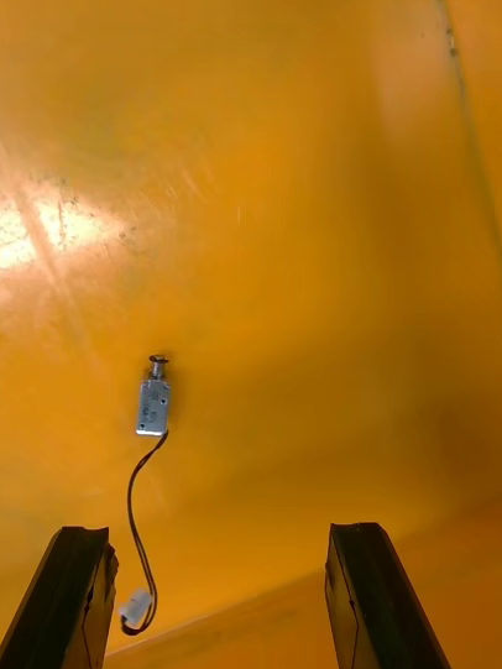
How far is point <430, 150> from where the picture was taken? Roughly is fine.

Around 17 cm.

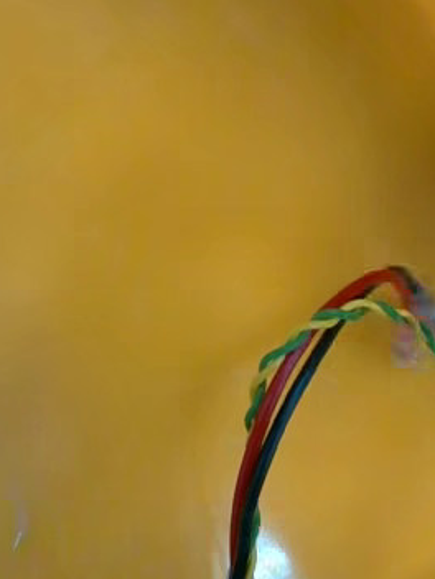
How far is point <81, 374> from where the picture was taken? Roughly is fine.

Around 15 cm.

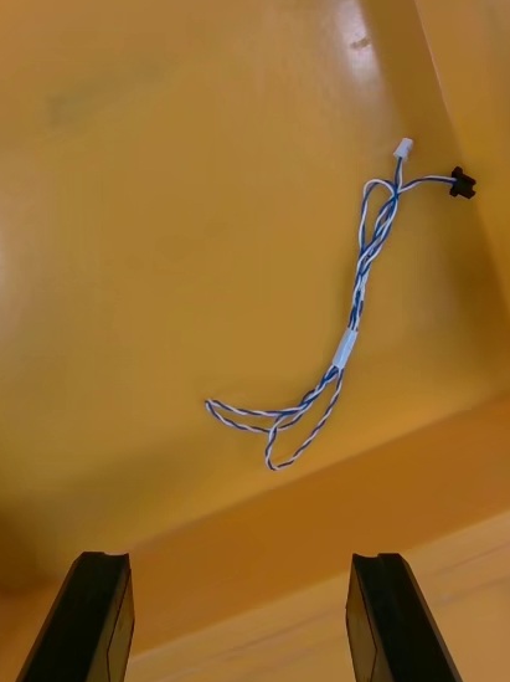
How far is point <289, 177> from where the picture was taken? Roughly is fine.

Around 21 cm.

